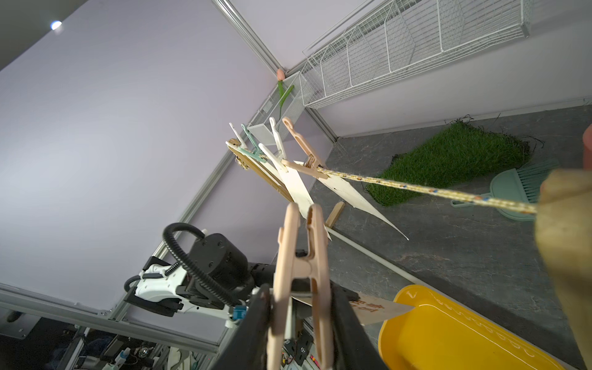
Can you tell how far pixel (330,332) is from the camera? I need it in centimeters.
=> 7.7 cm.
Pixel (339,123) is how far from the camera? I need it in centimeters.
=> 100.8 cm.
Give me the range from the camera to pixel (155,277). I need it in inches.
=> 15.2 in.
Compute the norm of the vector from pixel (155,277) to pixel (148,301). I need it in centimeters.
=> 5.4 cm.
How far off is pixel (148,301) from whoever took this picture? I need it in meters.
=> 0.397 m.
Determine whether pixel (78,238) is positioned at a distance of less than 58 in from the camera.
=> Yes.
